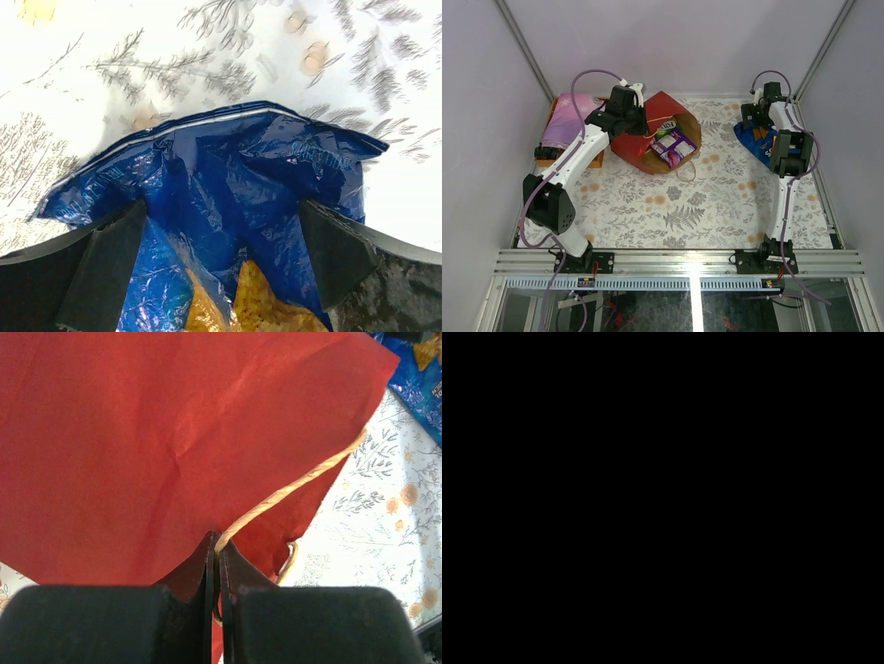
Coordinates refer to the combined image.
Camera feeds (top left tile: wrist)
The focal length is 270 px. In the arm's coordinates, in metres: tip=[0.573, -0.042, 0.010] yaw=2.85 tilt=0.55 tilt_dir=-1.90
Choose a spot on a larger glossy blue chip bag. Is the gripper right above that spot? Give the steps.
Larger glossy blue chip bag: at (242, 180)
Spot straight below the gripper: (222, 202)
Offset right in the image ≈ 0.010 m
Offset up in the image ≈ 0.020 m
Image right, in the arm's axes = (cos(yaw), sin(yaw)) = (cos(2.85), sin(2.85)) = (-0.958, 0.287)
Image up, in the arm's axes = (-sin(yaw), cos(yaw)) = (-0.287, -0.958)
Move = offset right · image right + offset up · image up = 0.010 · (-0.958, 0.287) + 0.020 · (-0.287, -0.958) = (-0.015, -0.016) m
New position = tip + move = (0.573, -0.042) + (-0.015, -0.016) = (0.558, -0.058) m
Distance to move = √((-0.015)² + (-0.016)²) = 0.022 m
Lined up (within 0.02 m)? 0.022 ≥ 0.02, so no
